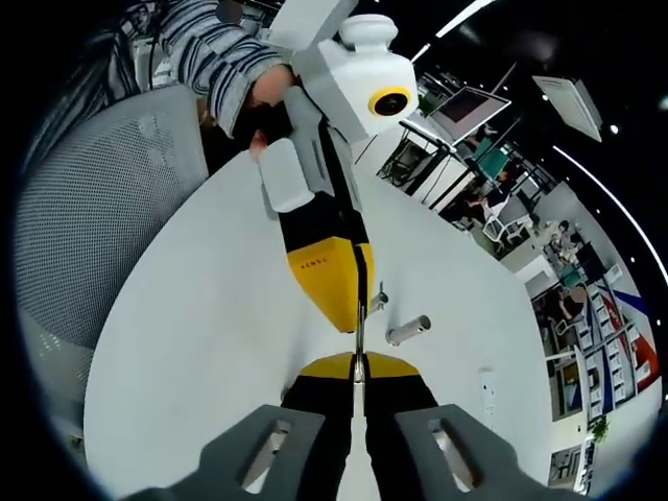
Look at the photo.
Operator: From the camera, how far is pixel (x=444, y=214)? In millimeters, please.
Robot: 2223 mm.
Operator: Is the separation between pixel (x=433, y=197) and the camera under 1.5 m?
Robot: No.
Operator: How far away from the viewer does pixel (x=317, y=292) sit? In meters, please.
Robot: Pixel (x=317, y=292) sits about 0.100 m away.
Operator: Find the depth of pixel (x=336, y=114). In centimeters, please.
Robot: 11.8 cm.
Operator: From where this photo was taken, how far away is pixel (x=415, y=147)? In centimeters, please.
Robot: It's 236.0 cm away.
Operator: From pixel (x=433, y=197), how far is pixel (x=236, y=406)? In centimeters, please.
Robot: It comes to 215.5 cm.
